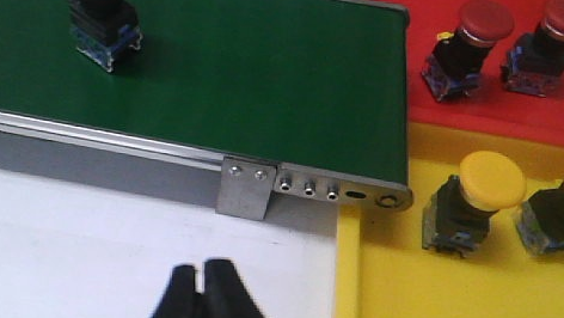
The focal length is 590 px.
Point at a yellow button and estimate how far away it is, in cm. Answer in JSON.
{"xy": [492, 179], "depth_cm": 33.7}
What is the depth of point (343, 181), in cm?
34.4
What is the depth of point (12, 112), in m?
0.359
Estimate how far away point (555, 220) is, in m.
0.372
